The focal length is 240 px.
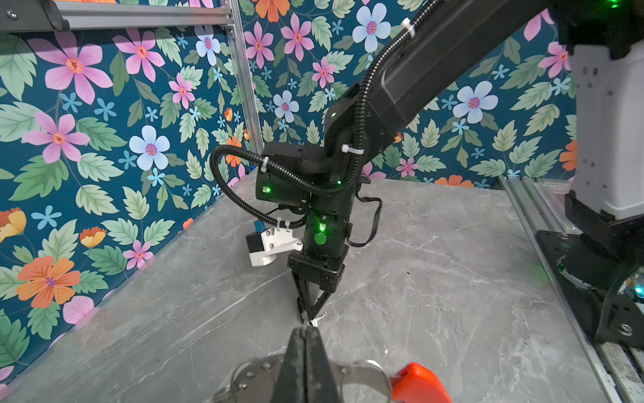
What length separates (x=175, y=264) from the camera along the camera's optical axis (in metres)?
0.464

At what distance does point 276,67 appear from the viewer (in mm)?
689

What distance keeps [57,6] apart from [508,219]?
2.760ft

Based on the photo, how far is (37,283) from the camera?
33.5 cm

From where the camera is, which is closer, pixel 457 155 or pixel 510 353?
pixel 510 353

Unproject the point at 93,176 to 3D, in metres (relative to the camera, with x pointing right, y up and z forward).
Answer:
(-0.406, 0.041, 0.394)

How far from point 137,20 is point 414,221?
65.1 cm

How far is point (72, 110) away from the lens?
36.0 cm

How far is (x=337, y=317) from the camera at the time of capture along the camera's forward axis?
36.3 centimetres

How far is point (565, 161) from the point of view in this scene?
23.65 inches

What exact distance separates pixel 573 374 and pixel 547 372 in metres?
0.027

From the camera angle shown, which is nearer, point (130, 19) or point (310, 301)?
point (310, 301)

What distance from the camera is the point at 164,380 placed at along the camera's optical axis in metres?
0.300

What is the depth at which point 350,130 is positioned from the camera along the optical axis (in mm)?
238

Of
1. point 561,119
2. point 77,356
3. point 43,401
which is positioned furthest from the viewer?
point 561,119

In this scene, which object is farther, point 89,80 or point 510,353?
point 89,80

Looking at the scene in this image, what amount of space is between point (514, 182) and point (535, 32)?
0.995 feet

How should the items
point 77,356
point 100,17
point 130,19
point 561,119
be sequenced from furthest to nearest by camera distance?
point 561,119 → point 130,19 → point 100,17 → point 77,356

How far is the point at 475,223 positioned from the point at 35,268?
789mm

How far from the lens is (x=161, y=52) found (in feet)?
1.603

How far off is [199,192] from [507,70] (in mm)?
778

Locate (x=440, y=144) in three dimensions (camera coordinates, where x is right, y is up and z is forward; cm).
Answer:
(31.9, 14.4, 66.9)

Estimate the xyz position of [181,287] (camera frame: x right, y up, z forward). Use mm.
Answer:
(-259, -148, 417)
